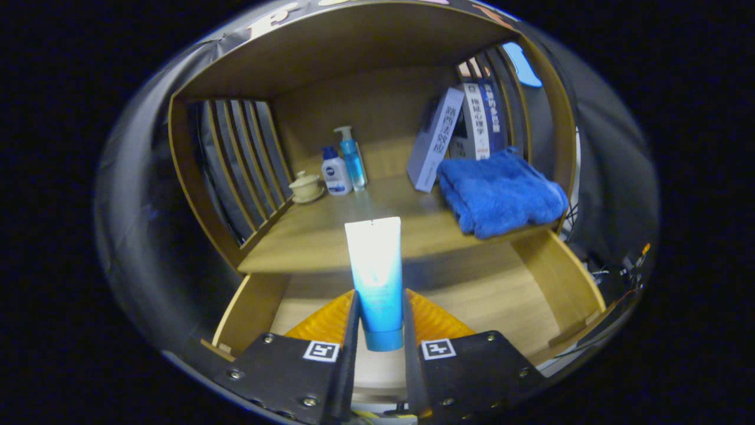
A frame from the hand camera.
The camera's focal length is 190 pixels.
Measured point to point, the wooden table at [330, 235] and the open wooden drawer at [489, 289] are 30 centimetres apart.
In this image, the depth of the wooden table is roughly 31 centimetres.
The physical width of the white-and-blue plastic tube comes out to 3 centimetres.
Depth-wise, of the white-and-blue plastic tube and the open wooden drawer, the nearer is the white-and-blue plastic tube.
